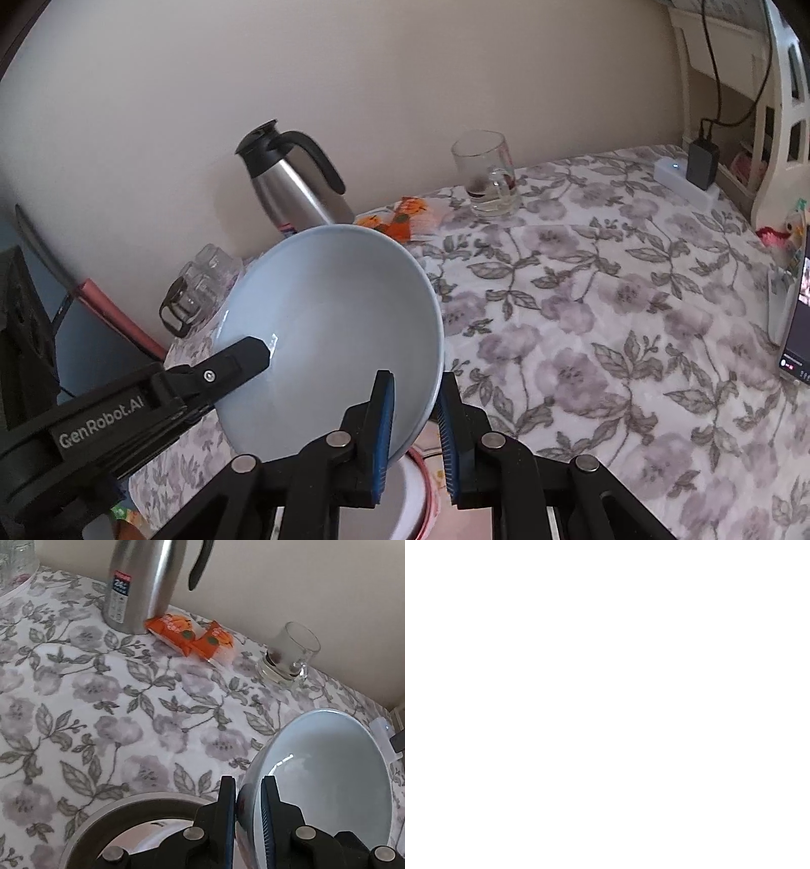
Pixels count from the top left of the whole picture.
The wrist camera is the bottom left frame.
Q1. which one closer to camera, the pale blue bowl located at (331, 785) or the point at (151, 622)?
A1. pale blue bowl located at (331, 785)

Q2. What's the camera depth reading for the flowered tablecloth located at (34, 701)? [cm] Roughly is fine. Digits only.
A2. 32

Q3. Tell me the distance from the viewpoint to the steel thermos jug located at (152, 562). [cm] Roughly is fine. Digits only.
A3. 37

Q4. need distance the point at (111, 743) to the flowered tablecloth located at (34, 701)
[cm] Roughly is fine. Digits only.
A4. 14

Q5. How far away does the round metal-rimmed vessel located at (97, 832) sit from the point where this was shot? [cm] Roughly is fine. Digits only.
A5. 21

